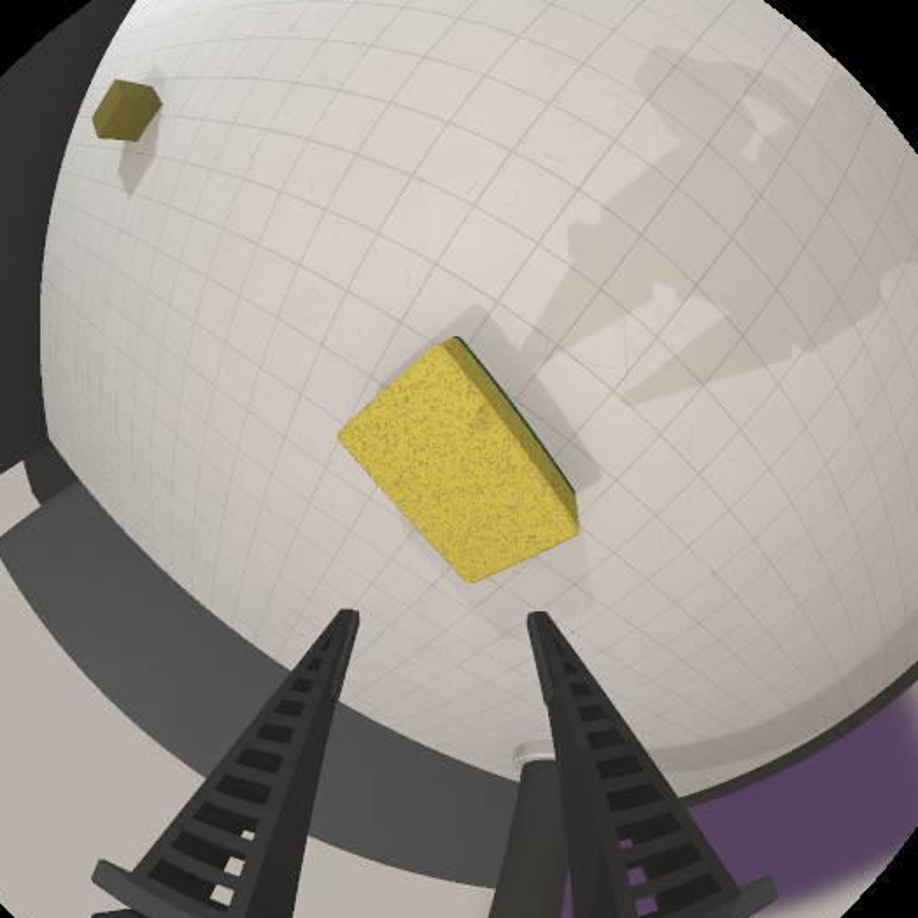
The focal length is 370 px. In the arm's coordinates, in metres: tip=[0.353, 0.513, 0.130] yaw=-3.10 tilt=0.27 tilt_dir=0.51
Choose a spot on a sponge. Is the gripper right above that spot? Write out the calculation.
Sponge: pixel (463, 465)
Where the gripper would land: (483, 494)
Gap right in the image ≈ -0.009 m
Gap up in the image ≈ 0.012 m
Image right, in the arm's axes = (cos(yaw), sin(yaw)) = (cos(-3.10), sin(-3.10)) = (-0.999, -0.042)
Image up, in the arm's axes = (-sin(yaw), cos(yaw)) = (0.042, -0.999)
Move = gap right × image right + gap up × image up = -0.009 × (-0.999, -0.042) + 0.012 × (0.042, -0.999) = (0.009, -0.012) m
Target = tip + move = (0.353, 0.513) + (0.009, -0.012) = (0.362, 0.501) m
Length of the move = √(0.009² + (-0.012)²) = 0.015 m
Lined up (within 0.02 m)? 0.015 < 0.02, so yes
